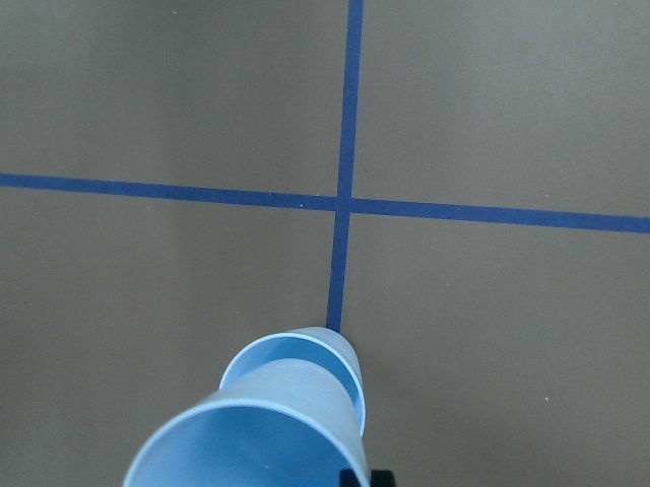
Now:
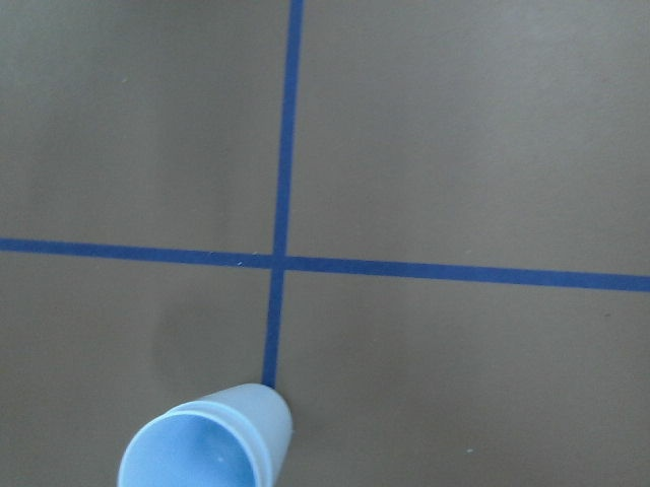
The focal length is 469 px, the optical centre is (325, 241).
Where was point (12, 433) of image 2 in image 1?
[109, 326]
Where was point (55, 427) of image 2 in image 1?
[159, 321]
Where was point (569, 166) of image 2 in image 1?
out of view
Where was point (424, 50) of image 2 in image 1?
out of view
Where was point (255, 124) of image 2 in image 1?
out of view
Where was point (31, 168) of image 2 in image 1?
[139, 31]
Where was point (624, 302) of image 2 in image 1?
out of view
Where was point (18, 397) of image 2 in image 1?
[118, 287]
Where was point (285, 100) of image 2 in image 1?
out of view
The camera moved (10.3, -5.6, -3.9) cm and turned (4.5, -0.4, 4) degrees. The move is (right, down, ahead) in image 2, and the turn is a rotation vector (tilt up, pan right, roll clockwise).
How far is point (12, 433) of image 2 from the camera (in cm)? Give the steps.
Match in image 1: (109, 326)
Lens distortion: small
With the camera's turn undone = (109, 326) rotated by (-4.5, 0.4, -4) degrees = (117, 379)
Parallax in x = 117 − 12 = 105 px
Pixels from centre = 117 − 325 = -208 px
Depth = (focal length × move right − pixels from centre × move ahead) ÷ parallax = (469 × 10.3 − (-208) × (-3.9)) ÷ 105 = (4830.7 − 811.2) ÷ 105 = 4019.5 ÷ 105 = 38.3 cm
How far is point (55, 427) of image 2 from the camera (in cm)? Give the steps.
Match in image 1: (159, 321)
Lens distortion: small
With the camera's turn undone = (159, 321) rotated by (-4.5, 0.4, -4) degrees = (167, 371)
Parallax in x = 167 − 55 = 112 px
Pixels from centre = 167 − 325 = -158 px
Depth = (focal length × move right − pixels from centre × move ahead) ÷ parallax = (469 × 10.3 − (-158) × (-3.9)) ÷ 112 = (4830.7 − 616.2) ÷ 112 = 4214.5 ÷ 112 = 37.6 cm
